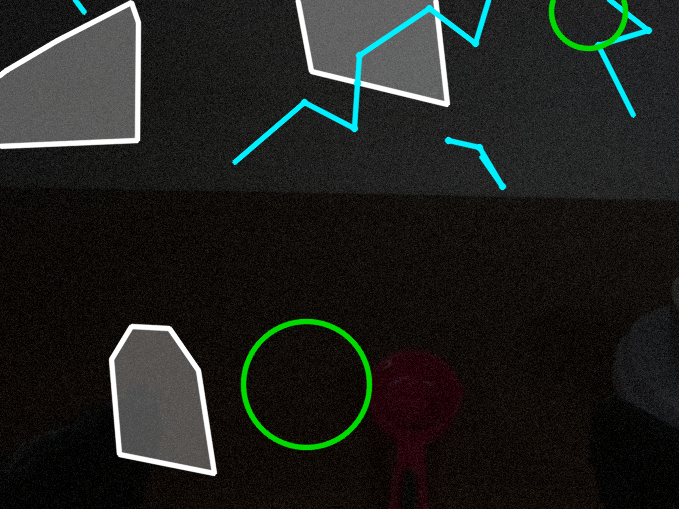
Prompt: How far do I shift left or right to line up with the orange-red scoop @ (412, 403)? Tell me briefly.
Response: 1.9 centimetres right or so.

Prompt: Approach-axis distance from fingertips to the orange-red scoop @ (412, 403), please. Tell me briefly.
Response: I'd say 15.4 centimetres.

